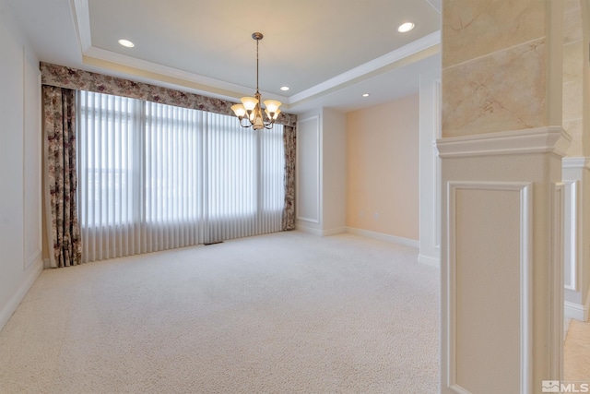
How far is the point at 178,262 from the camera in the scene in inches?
134

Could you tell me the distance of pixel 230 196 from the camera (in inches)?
186

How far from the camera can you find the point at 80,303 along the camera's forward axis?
2.25 metres

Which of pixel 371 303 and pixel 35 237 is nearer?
pixel 371 303

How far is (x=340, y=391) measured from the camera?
1.30m

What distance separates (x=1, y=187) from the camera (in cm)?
198

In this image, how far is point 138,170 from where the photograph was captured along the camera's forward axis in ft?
12.2

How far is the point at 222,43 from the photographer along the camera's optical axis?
296 centimetres

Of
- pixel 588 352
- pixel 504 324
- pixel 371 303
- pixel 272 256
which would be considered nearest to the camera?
pixel 504 324

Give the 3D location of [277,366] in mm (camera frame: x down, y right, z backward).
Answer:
(975, -103, -1478)

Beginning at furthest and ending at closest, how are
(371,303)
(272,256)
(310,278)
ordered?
(272,256) > (310,278) > (371,303)

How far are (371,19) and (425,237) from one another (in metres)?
2.64

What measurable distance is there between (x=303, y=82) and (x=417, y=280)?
10.9 feet

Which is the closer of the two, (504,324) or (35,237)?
(504,324)

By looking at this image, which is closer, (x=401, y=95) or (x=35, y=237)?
(x=35, y=237)

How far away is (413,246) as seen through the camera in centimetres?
421

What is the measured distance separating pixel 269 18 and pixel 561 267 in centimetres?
281

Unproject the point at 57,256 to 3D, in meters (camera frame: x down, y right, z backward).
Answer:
(0.74, -2.94, -3.18)

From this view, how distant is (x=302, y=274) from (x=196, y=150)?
2.74 metres

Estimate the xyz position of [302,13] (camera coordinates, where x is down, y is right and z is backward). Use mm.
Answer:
(-1731, 74, -2424)

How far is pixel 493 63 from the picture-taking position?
95 centimetres

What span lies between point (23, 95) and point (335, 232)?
15.5 ft

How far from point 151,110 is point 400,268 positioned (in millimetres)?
4116
